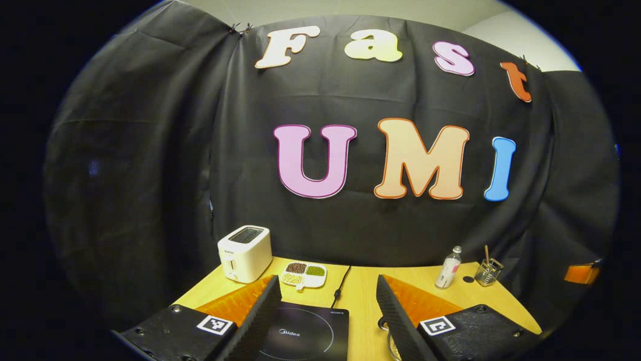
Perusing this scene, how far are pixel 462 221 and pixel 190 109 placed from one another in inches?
47.72

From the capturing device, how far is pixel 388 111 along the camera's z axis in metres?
0.60

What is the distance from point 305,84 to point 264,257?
72.2cm

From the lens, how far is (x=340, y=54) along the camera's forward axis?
611 millimetres

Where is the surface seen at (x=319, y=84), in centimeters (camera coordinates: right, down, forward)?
(-0.8, -40.3, 64.0)

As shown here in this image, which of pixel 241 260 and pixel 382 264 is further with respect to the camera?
pixel 382 264

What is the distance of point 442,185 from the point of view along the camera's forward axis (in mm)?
583

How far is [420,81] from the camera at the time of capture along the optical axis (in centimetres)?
56.4

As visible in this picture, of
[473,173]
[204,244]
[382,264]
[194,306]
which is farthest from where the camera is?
[204,244]

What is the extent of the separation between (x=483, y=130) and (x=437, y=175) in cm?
30.2

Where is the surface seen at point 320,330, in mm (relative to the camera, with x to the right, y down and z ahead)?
(-5, 373, 312)

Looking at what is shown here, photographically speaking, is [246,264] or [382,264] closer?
[246,264]

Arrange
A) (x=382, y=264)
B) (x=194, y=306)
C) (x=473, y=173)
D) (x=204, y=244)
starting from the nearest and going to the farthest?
(x=194, y=306) < (x=473, y=173) < (x=382, y=264) < (x=204, y=244)

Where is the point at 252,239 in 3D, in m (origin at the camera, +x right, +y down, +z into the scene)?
(-0.222, 0.211, 0.573)

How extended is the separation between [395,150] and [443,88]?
1.179 feet

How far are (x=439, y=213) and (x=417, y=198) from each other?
0.375ft

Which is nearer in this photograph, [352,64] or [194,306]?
[194,306]

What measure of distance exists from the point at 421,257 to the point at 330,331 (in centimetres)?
50.3

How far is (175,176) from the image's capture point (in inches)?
25.35

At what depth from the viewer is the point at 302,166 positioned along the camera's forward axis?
681 millimetres

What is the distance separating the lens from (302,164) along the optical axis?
681mm

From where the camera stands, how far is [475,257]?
0.57m

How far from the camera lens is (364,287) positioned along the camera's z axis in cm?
54.1
